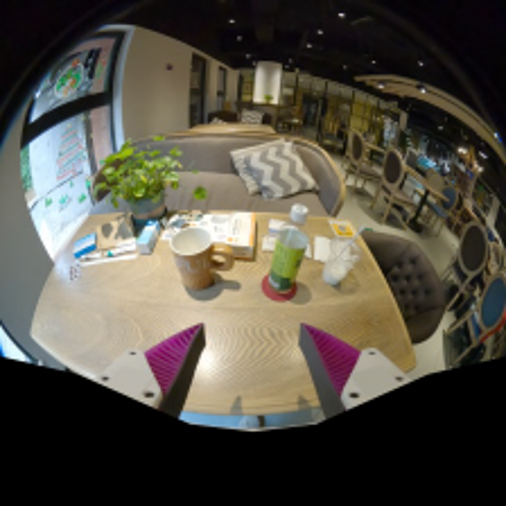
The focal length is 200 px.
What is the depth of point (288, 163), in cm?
123.2
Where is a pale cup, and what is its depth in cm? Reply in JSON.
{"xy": [339, 260], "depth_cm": 43.8}
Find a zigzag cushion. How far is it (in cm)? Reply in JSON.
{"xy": [272, 166], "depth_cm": 122.0}
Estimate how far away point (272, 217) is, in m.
0.699
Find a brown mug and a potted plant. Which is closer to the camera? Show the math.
Brown mug: at (195, 256), depth: about 37.0 cm
Potted plant: at (141, 175), depth: about 47.0 cm
Comparison: 37.0 < 47.0
Answer: brown mug
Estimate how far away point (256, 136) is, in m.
1.343
